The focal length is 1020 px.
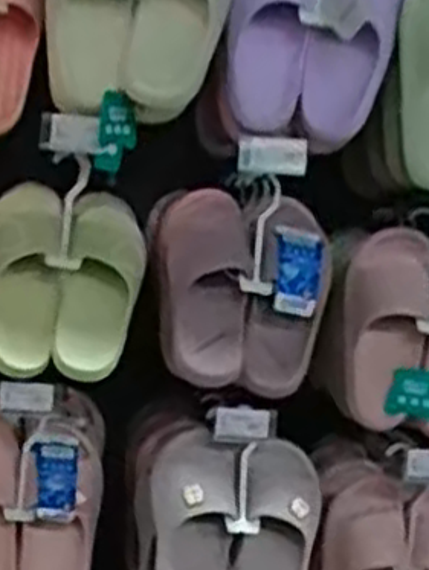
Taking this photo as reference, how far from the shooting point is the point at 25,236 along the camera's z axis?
135.8 centimetres

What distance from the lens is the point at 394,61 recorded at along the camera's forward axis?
4.525 feet

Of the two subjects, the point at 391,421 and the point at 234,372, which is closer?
the point at 234,372

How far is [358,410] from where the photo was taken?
57.27 inches

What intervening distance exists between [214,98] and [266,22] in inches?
4.73

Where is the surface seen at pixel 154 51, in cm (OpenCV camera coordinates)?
(-7.5, -28.6, 129.1)

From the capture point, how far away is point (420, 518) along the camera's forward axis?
1432mm

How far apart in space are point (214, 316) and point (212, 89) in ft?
1.057

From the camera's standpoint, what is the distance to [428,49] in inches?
53.34

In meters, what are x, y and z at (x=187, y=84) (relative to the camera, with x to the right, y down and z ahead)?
(-0.035, -0.245, 1.291)

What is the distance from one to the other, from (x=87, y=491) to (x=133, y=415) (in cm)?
24.8

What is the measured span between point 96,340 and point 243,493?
0.292 metres

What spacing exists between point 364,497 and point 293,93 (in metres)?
0.557

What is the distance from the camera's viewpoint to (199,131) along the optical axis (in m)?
1.465

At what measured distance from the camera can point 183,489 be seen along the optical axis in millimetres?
1311

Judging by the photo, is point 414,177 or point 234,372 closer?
point 234,372

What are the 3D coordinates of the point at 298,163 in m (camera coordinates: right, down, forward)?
(0.107, -0.155, 1.362)

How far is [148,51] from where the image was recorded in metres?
1.296

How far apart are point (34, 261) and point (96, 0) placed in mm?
337

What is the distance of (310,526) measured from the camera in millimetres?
1331

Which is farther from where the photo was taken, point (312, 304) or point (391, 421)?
point (391, 421)
